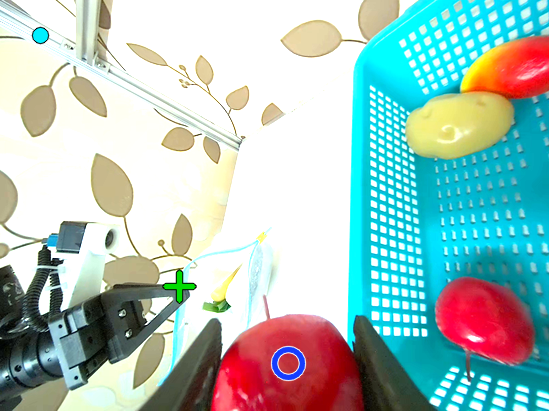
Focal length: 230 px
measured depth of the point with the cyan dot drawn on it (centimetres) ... 53.3
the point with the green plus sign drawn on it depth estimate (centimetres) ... 27.9
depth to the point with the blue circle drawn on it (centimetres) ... 7.4
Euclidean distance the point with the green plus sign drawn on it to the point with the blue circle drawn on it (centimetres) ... 23.8
